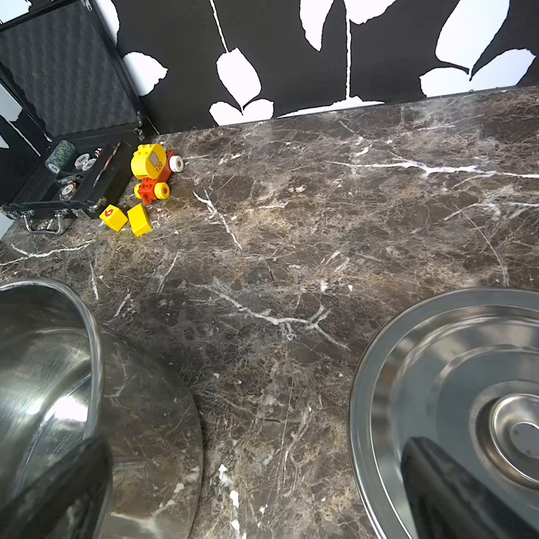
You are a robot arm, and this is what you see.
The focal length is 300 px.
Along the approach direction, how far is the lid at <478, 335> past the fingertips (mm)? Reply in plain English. The along-axis distance from the fingertips to the lid at <478, 335> works out to 166 millimeters.
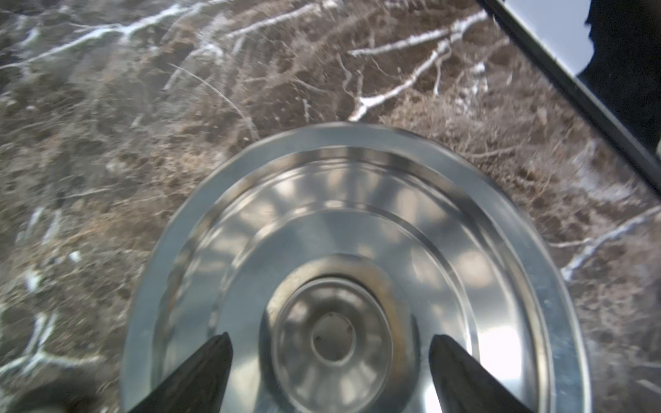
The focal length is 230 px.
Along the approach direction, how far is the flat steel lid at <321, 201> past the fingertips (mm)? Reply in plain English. The along-axis distance from the fingertips to the flat steel lid at <321, 201> works out to 75 millimeters.
